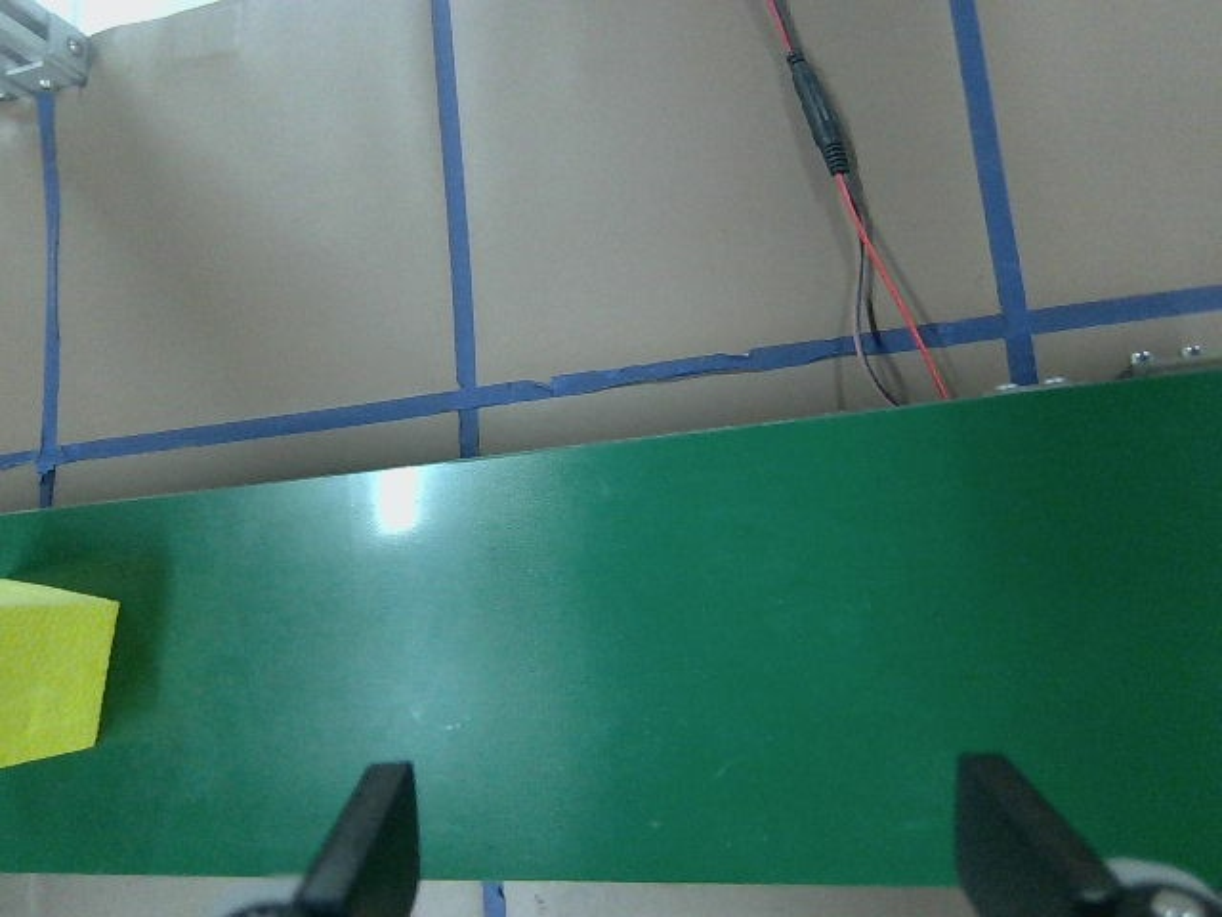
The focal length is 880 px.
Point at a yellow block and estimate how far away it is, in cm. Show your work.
Position in the image: (58, 631)
Opposite edges: (59, 589), (59, 753)
Span in the image = 753 - 589 = 164 px
Actual span: about 6.4 cm
Depth = focal length * actual span / span in the image = 880 * 6.4 / 164 = 34.3 cm
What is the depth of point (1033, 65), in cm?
36.5
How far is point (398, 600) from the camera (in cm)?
33.6
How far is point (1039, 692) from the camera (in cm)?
27.4
